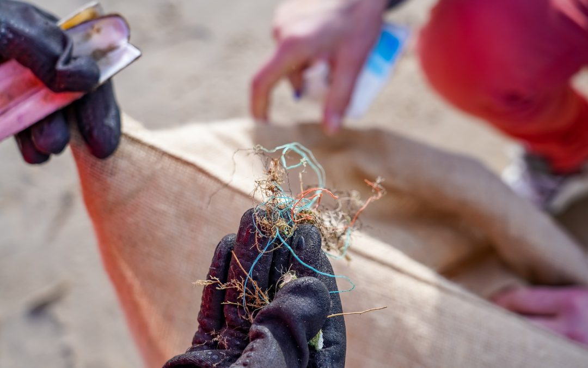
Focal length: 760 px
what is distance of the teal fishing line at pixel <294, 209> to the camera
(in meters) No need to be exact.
0.45 m
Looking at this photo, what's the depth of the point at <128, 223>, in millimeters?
557 mm
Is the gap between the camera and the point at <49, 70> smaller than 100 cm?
yes
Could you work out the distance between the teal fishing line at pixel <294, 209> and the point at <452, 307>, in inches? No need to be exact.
7 in
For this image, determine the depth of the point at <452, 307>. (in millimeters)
560 mm
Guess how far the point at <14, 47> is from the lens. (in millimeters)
496 mm
